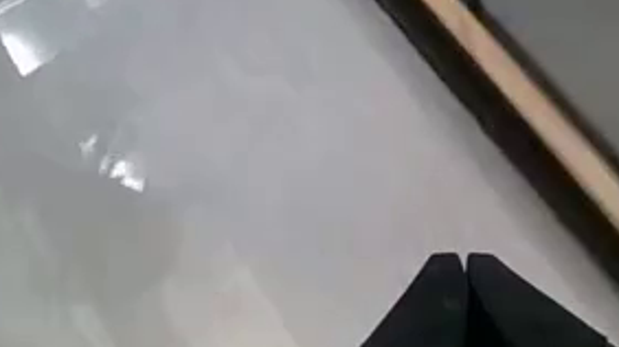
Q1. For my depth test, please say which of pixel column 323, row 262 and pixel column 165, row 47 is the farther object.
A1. Pixel column 165, row 47

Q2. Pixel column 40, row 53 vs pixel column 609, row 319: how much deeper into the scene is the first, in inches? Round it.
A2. 5 in

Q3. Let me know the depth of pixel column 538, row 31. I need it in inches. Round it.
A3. 54 in

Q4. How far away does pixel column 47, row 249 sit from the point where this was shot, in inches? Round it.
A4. 18 in

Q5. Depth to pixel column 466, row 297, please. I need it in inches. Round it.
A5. 3 in

